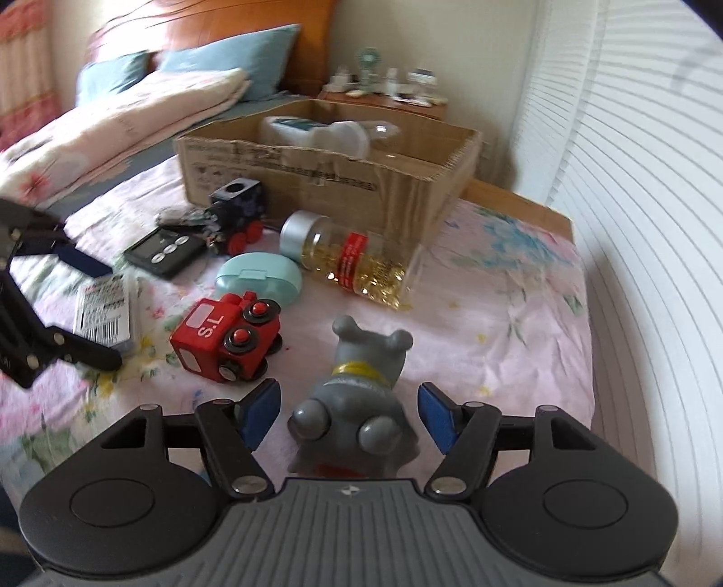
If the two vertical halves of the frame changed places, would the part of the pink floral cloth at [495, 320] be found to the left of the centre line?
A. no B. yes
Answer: B
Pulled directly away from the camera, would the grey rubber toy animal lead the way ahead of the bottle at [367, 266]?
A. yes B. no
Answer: B
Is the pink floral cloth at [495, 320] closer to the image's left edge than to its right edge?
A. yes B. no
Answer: B
